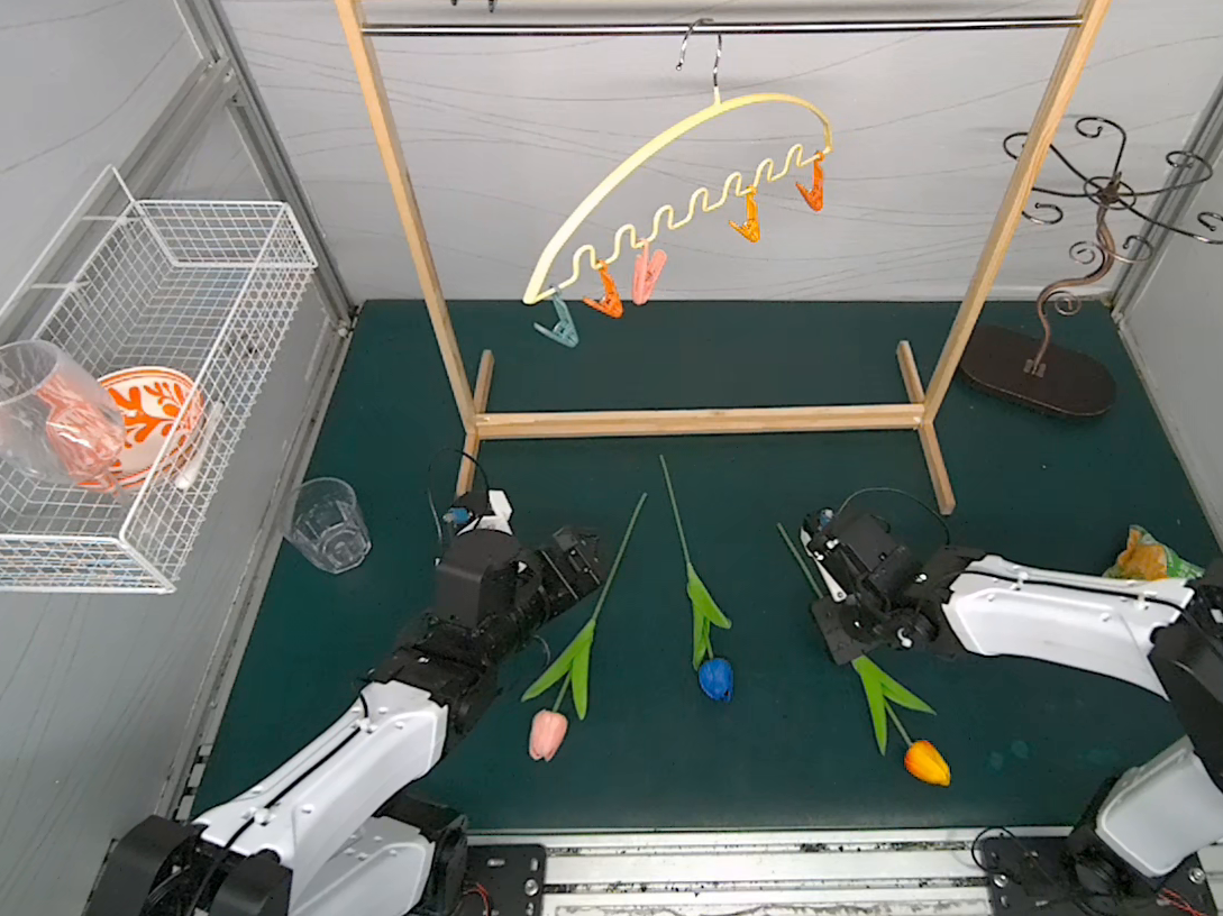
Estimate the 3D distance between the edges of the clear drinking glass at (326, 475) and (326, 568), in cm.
11.0
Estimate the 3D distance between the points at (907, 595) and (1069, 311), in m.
0.55
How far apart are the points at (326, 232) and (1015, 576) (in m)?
1.02
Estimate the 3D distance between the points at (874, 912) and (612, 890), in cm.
24.0
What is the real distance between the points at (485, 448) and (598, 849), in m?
0.50
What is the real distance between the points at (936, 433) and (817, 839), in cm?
50.1
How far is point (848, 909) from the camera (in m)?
0.74
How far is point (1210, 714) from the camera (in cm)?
45.8
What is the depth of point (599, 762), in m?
0.82
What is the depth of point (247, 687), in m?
0.89
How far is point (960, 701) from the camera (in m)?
0.86
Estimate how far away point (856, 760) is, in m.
0.83
